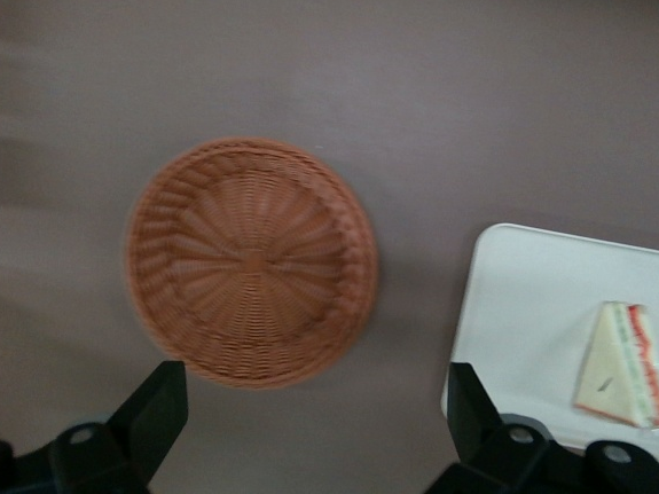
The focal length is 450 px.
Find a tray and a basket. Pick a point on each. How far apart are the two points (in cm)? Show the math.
Tray: at (540, 284), depth ≈ 54.5 cm
Basket: at (252, 248), depth ≈ 54.5 cm
Difference in the image plane ≈ 35.6 cm
Depth difference = 54.5 - 54.5 = 0.0 cm
Total distance = √(difference in the image plane² + depth difference²) = √(35.6² + 0.0²) = 35.6 cm
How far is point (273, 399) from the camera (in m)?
0.579
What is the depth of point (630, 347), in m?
0.545
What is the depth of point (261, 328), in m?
0.556
